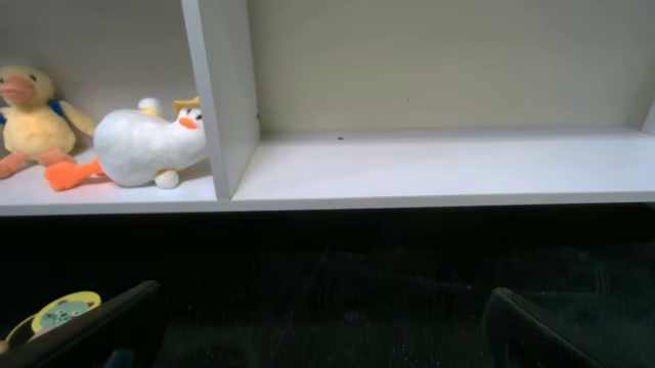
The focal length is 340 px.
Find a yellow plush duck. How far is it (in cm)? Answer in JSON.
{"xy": [30, 112], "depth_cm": 37.9}
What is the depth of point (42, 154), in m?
0.386
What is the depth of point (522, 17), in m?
0.417
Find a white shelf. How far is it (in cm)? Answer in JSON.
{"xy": [440, 168], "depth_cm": 37.2}
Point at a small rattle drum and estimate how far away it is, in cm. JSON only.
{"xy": [61, 313], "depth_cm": 29.2}
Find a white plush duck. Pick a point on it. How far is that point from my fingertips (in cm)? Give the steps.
Where the fingertips would meet: pixel (326, 290), depth ≈ 9.9 cm
White plush duck: pixel (154, 148), depth ≈ 32.0 cm
Forward = object depth - fingertip depth = 32.0 - 9.9 = 22.1 cm
Right of the fingertips ≈ -16.5 cm
Down from the fingertips ≈ -6.7 cm
Straight-line distance = √(forward² + right² + down²) = √(22.1² + (-16.5)² + (-6.7)²) = 28.4 cm
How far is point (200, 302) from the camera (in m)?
0.317
